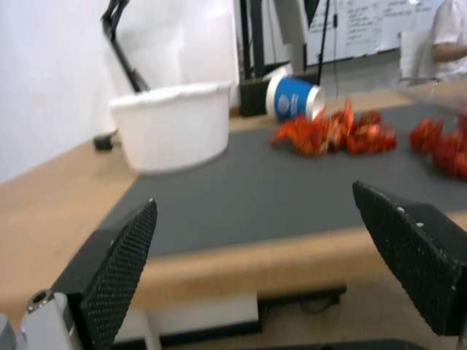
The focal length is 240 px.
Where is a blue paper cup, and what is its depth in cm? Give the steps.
Pixel: (292, 97)
Edges: (266, 95), (323, 107)
Span in pixels = √((323 − 266)² + (107 − 95)²) = 58 px
True span ≈ 13.3 cm
Distance from the camera = focal length × true span / span in pixels = 240 × 13.3 / 58 = 55.0 cm
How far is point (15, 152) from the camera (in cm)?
81.2
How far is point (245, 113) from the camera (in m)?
0.691
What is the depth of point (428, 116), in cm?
44.9
